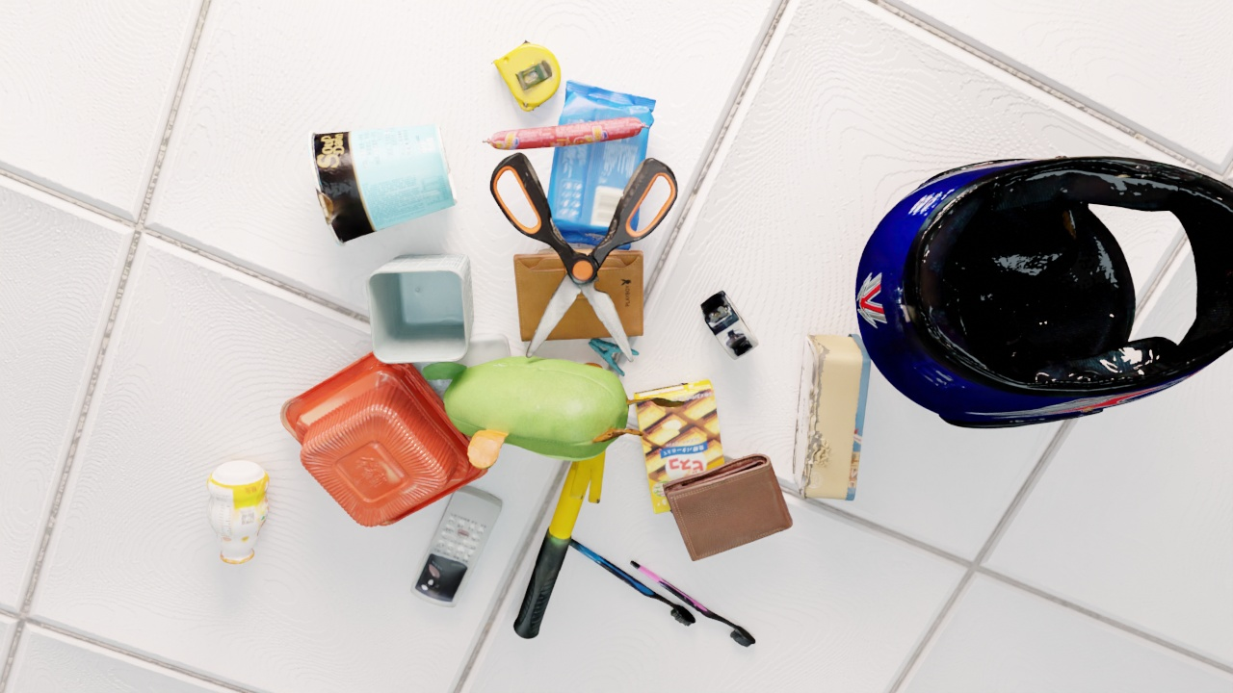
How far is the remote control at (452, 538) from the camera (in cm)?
100.8
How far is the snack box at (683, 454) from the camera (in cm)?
97.4
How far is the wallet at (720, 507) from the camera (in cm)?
96.7
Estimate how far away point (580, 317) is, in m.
0.89
